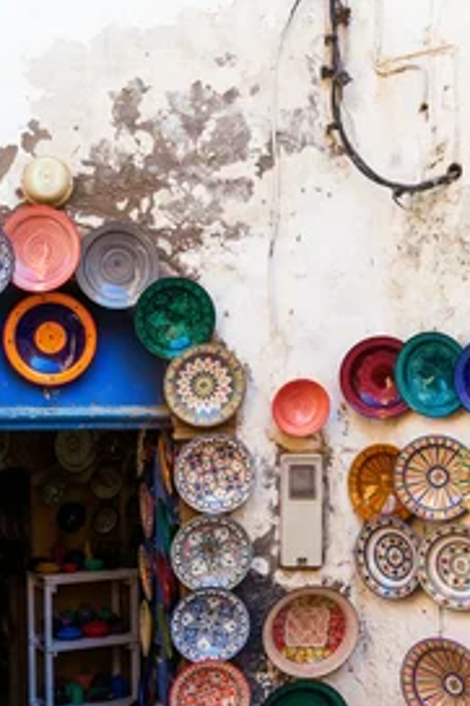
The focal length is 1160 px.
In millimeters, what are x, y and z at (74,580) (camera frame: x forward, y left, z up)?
(6902, 975, -1373)

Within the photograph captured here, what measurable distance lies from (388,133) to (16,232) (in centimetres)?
182

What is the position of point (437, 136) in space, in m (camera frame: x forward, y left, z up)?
(5.63, -0.94, 1.00)

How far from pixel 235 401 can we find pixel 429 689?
165cm

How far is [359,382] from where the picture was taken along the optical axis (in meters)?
5.66

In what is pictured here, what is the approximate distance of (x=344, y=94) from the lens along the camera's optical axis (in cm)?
573

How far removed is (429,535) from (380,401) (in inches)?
27.0

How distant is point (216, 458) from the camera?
5.62 m

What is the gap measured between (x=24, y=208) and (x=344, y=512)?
2.12m

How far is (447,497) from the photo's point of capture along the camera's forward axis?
5416 millimetres

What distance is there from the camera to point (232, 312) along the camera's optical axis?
568cm

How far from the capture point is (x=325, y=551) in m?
5.64

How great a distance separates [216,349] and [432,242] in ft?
3.70

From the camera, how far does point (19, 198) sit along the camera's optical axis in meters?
5.59

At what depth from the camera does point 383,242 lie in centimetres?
570

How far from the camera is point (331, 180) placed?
5716mm

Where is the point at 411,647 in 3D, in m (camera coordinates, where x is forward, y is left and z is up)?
(5.49, -0.85, -1.41)

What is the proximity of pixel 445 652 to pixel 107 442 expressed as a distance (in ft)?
9.21
